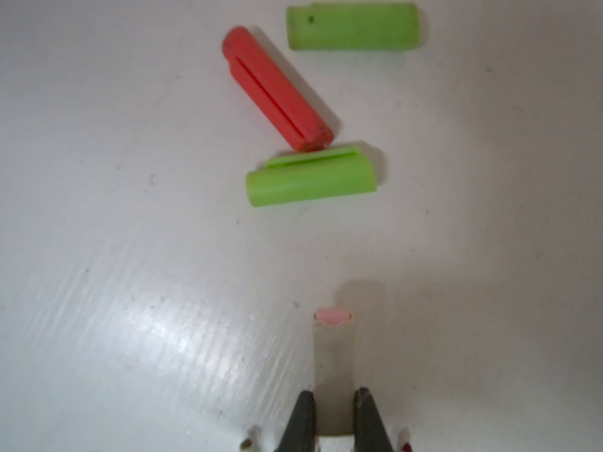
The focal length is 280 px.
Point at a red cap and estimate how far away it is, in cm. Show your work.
Location: (275, 87)
Opposite edges: (257, 106), (289, 79)
Size in pixels = sqrt((289 - 257)^2 + (106 - 79)^2) = 42 px
Actual size: about 1.2 cm
Distance = focal length * actual size / size in pixels = 280 * 1.2 / 42 = 8.0 cm
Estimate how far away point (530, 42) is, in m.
0.105
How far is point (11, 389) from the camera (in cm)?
9.6
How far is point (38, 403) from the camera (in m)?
0.097
